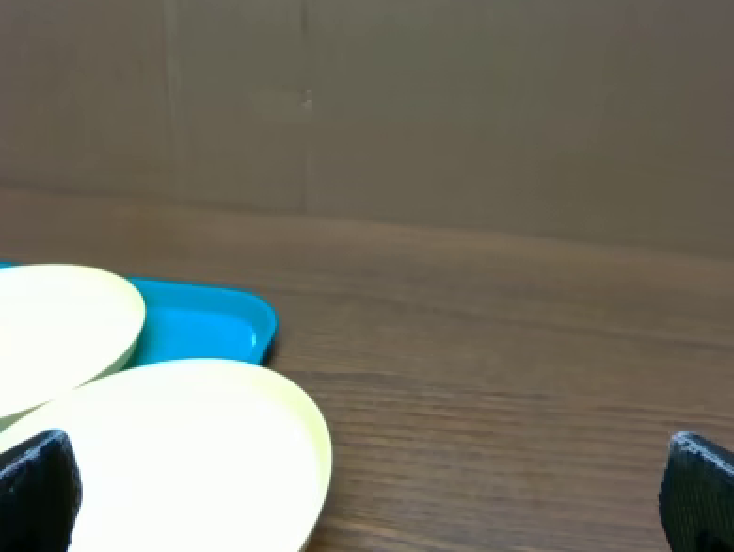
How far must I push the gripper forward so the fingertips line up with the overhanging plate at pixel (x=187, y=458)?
17.7 centimeters.
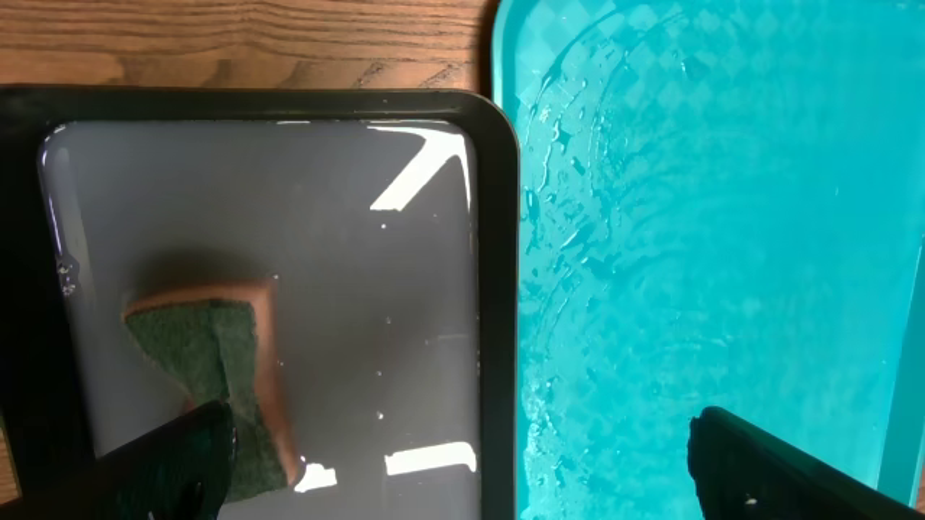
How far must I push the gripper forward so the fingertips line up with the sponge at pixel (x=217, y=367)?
7.5 centimeters.
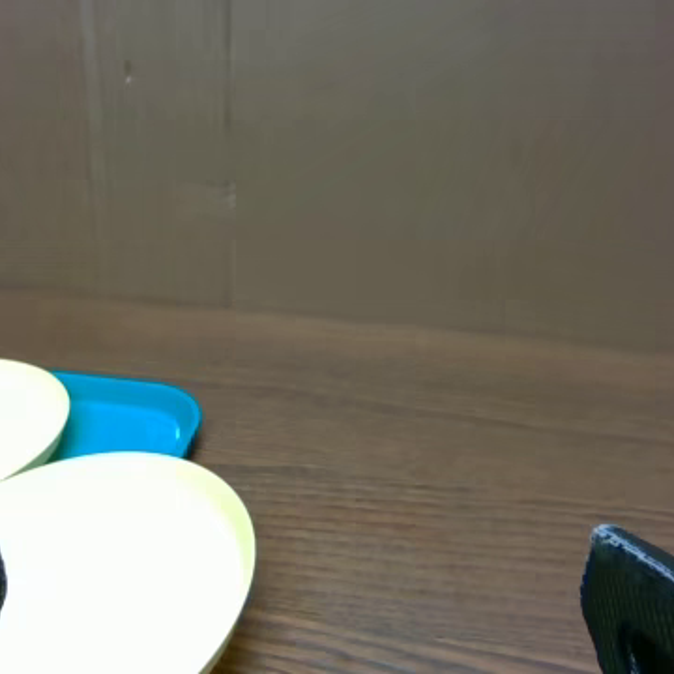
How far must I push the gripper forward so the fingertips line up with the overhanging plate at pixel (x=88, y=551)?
17.7 centimeters.
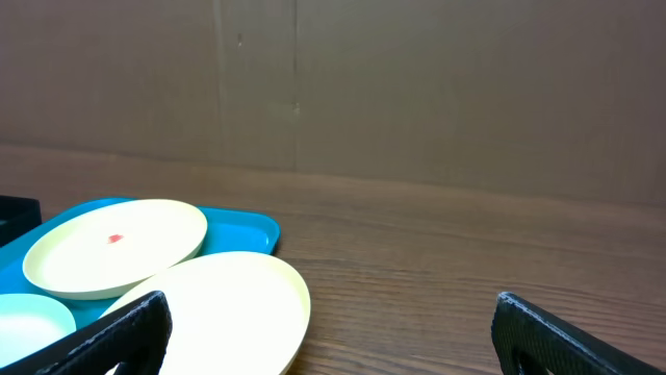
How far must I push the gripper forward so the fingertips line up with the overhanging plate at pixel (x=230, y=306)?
17.7 centimeters.
